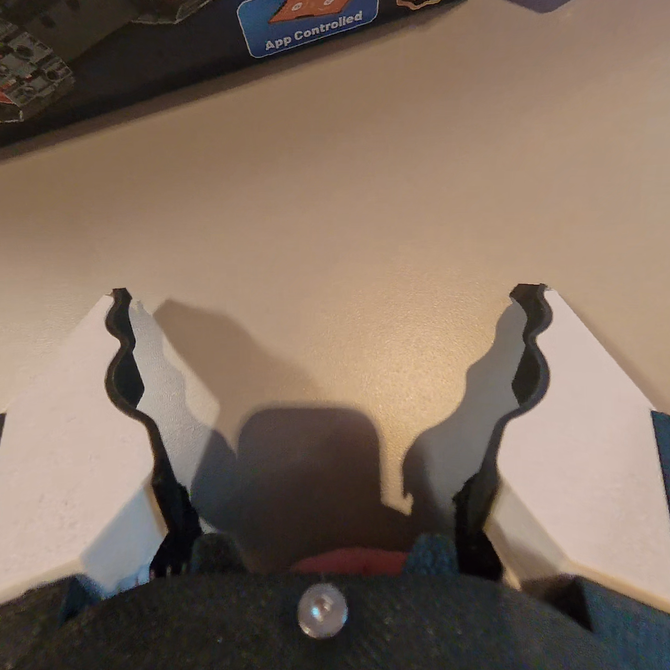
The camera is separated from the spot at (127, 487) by 6.7 cm.
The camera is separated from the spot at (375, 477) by 13.8 cm.
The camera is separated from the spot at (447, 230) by 15.1 cm.
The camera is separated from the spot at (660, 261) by 14.3 cm.
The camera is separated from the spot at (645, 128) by 15.3 cm.
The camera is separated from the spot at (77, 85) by 15.2 cm.
